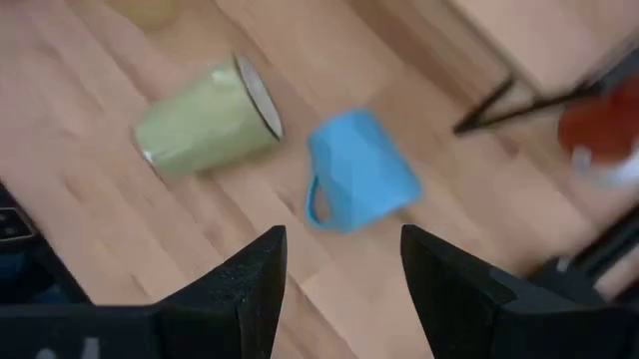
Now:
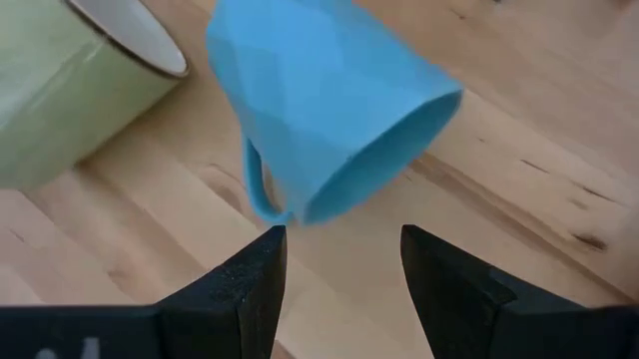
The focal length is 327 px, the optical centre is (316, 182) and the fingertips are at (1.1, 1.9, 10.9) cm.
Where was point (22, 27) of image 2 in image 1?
[224, 103]
